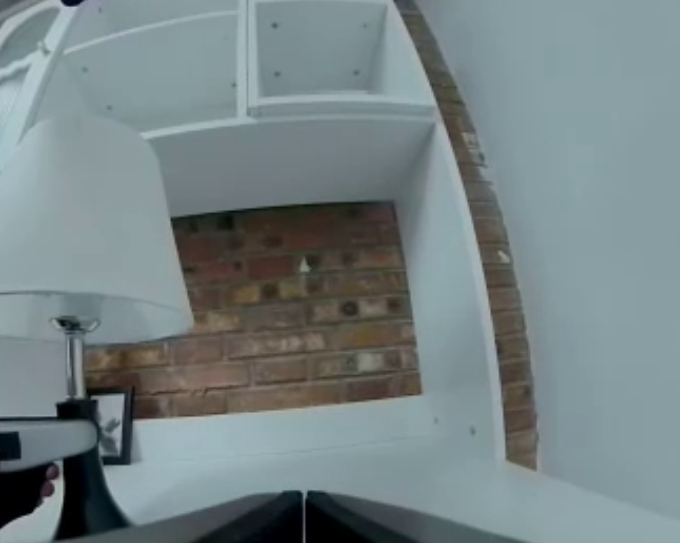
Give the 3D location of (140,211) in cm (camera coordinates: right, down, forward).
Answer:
(-15.2, -5.2, 22.2)

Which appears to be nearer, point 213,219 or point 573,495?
point 573,495

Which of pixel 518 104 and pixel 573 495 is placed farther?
pixel 518 104

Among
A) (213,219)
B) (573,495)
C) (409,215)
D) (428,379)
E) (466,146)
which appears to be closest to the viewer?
(573,495)

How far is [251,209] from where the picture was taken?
746mm

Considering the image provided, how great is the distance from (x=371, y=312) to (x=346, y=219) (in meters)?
0.23

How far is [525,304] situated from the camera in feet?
2.47

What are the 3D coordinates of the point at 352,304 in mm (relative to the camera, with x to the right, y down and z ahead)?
(28, 71, 700)

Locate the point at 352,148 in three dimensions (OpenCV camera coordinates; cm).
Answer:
(2.3, -21.0, 54.5)

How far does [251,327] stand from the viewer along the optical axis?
0.65 meters

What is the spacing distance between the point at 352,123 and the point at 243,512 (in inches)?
20.17

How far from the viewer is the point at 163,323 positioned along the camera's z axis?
26.9cm

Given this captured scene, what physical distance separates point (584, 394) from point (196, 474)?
76.3 cm

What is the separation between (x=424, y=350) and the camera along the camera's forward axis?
58.7 cm

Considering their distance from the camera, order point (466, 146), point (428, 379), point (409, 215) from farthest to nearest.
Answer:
point (466, 146)
point (409, 215)
point (428, 379)

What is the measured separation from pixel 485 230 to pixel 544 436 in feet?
1.75

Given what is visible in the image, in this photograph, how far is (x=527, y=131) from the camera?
0.72 metres

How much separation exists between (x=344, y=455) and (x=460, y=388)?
8.78 inches

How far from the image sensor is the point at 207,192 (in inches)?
23.37

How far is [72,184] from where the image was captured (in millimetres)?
186

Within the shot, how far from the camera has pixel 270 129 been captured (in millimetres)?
474

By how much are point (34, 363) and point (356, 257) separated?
67.0 cm
